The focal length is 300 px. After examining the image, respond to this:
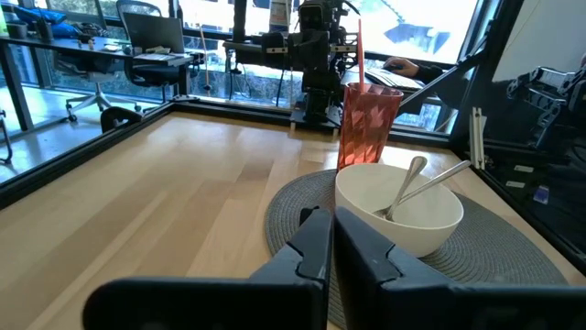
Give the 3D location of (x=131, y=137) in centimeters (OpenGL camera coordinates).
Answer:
(-31.9, 5.7, -57.1)

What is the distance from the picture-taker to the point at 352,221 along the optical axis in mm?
89

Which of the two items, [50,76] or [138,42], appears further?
[50,76]

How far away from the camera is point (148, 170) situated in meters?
0.467

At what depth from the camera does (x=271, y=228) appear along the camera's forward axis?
0.373 metres

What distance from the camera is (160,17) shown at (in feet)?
6.131

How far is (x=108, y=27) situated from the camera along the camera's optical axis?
8.910 ft

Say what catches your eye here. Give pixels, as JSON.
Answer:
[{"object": "red straw", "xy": [360, 50]}]

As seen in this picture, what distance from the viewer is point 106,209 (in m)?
0.367

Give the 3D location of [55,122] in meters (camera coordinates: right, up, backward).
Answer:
(-2.094, 0.390, -2.551)

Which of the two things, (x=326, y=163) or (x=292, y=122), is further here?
(x=292, y=122)

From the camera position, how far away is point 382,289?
5.6 centimetres

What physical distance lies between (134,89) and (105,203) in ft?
9.934

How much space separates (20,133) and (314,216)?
311.1 cm

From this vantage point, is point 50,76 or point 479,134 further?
point 50,76

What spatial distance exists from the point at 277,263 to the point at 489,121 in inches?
30.75

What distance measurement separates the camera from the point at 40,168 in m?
0.410

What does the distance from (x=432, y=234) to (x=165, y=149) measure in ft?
1.507
